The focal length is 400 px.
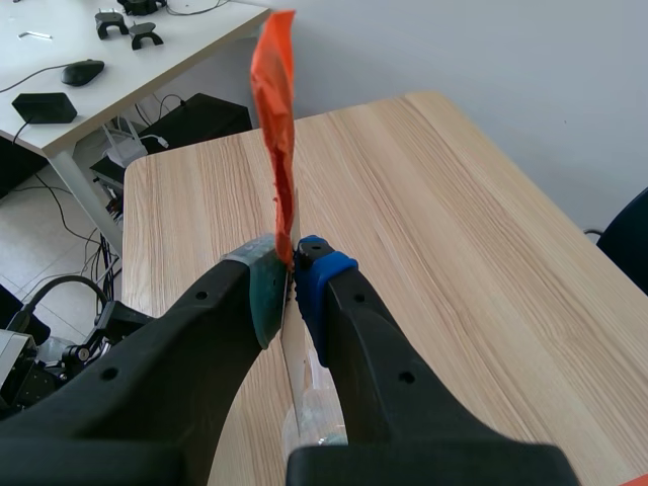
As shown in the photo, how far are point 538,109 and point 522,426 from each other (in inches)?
30.56

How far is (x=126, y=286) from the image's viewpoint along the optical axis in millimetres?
521

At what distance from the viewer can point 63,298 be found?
4.885 feet

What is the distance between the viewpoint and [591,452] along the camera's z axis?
0.36m

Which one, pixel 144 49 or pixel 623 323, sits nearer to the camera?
pixel 623 323

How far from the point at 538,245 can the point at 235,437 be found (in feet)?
1.43

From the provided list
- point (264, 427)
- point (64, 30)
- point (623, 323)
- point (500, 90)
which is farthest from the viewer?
point (64, 30)

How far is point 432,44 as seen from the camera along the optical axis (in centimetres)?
96.8

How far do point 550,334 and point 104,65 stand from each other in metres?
1.09

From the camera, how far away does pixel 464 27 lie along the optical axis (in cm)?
89.5

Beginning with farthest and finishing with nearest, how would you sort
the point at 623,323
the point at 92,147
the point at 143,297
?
the point at 92,147
the point at 143,297
the point at 623,323

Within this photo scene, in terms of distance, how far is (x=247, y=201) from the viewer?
1.997 feet

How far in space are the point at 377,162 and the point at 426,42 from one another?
0.52 metres

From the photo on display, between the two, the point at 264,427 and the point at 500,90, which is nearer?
the point at 264,427

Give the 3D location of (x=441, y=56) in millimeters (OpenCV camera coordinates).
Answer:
(277, -459, 976)

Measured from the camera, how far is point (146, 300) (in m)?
0.50

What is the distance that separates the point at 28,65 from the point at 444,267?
3.712 ft

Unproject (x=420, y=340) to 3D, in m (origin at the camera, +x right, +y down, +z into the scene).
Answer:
(0.102, 0.112, 0.446)

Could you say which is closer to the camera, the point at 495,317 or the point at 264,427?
the point at 264,427

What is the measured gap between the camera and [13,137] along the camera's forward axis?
792 millimetres

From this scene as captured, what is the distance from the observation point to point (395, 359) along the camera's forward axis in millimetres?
69

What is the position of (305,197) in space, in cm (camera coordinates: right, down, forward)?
(-3.8, -6.6, 60.6)

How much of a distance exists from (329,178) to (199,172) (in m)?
0.22
